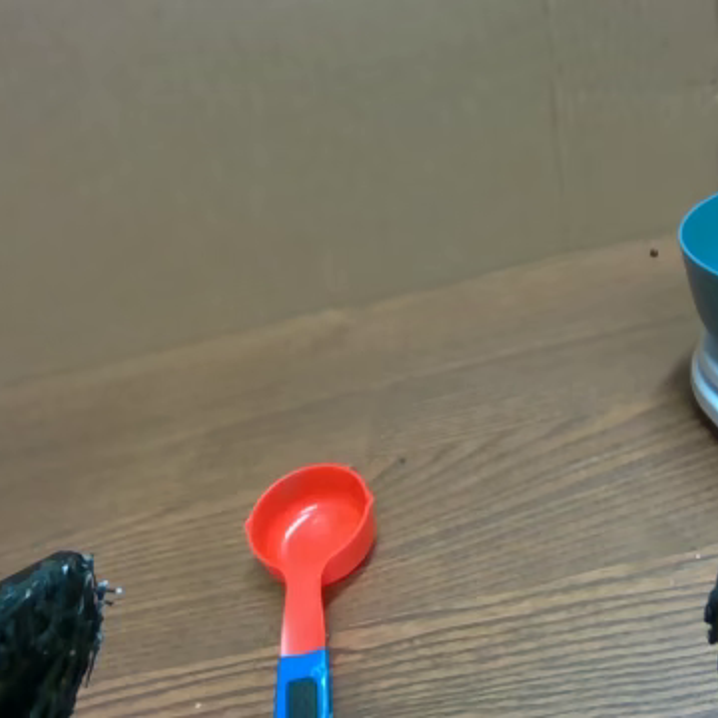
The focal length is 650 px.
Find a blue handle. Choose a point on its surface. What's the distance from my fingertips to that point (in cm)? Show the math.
Where the fingertips would meet: pixel (409, 590), depth ≈ 9.5 cm
Blue handle: pixel (304, 665), depth ≈ 26.5 cm
Forward = object depth − fingertip depth = 26.5 − 9.5 = 17.0 cm
Right of the fingertips ≈ -4.5 cm
Down from the fingertips ≈ 9.1 cm
Distance = √(forward² + right² + down²) = √(17.0² + (-4.5)² + 9.1²) = 19.8 cm
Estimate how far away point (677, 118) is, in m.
0.57
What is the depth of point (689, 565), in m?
0.29
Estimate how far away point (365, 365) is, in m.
0.51
